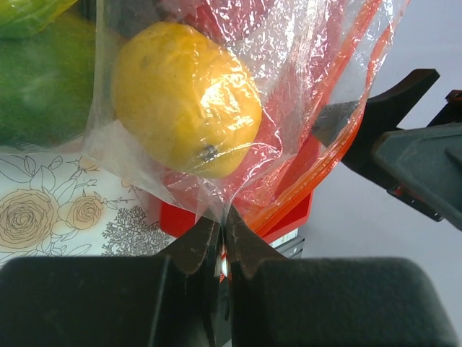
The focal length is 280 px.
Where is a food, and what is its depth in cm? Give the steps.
Position in the image: (185, 97)
Edge pixels: (118, 58), (251, 144)
Size in pixels = √((251 − 118)² + (144 − 58)²) = 158 px
Actual size ≈ 6.2 cm
Depth = focal length × actual size ÷ size in pixels = 280 × 6.2 ÷ 158 = 11.0 cm
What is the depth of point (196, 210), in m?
0.12
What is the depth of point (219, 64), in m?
0.10
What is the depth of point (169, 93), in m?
0.10
